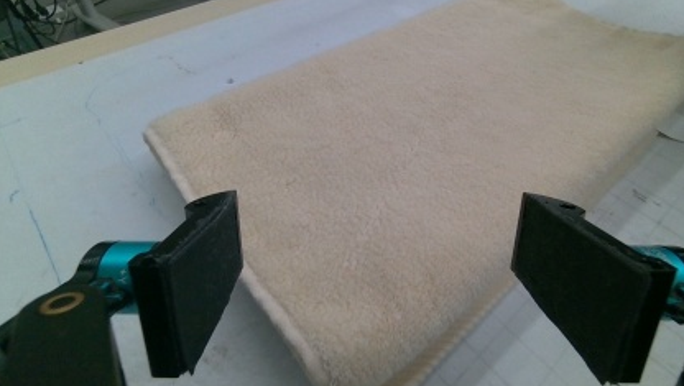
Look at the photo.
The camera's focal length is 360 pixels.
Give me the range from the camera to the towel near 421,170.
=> Approximately 18.6 cm.
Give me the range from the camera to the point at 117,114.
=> Approximately 24.4 cm.
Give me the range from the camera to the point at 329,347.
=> Approximately 12.5 cm.
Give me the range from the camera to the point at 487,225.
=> Approximately 16.1 cm.
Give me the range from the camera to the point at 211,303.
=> Approximately 8.1 cm.
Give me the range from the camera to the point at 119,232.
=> Approximately 18.6 cm.
